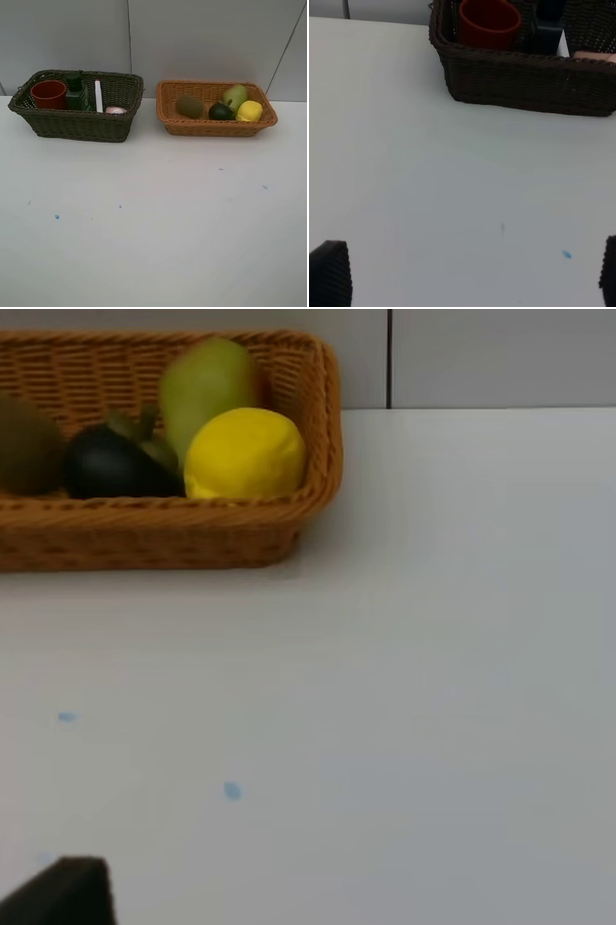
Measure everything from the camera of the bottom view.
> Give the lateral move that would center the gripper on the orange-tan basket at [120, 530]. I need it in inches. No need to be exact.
left: 6 inches
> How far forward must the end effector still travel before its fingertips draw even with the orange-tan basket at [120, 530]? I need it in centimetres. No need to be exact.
38 centimetres
